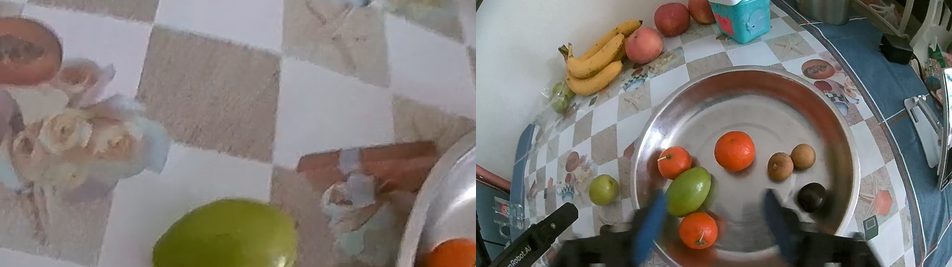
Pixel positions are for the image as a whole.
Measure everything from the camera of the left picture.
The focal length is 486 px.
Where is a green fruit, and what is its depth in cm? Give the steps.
Pixel: (226, 250)
Edges: (152, 250), (297, 250)
Size in pixels = 297 - 152 = 145 px
Actual size ≈ 5.2 cm
Distance from the camera = focal length · actual size / size in pixels = 486 · 5.2 / 145 = 17.4 cm
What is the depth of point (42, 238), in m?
0.187
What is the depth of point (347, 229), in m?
0.208
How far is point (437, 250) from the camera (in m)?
0.194
